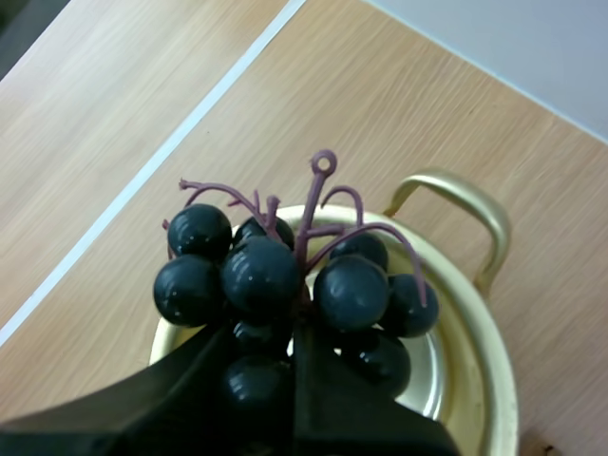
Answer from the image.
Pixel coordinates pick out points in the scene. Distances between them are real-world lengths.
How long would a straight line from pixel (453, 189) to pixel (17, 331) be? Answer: around 13.8 inches
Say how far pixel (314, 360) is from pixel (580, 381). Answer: around 7.2 inches
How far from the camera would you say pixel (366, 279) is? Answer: around 4.1 inches
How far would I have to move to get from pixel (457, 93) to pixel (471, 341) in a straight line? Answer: around 6.6 inches
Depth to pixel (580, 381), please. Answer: around 7.5 inches
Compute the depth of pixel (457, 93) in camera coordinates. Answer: around 9.4 inches
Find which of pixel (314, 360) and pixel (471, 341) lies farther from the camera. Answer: pixel (471, 341)
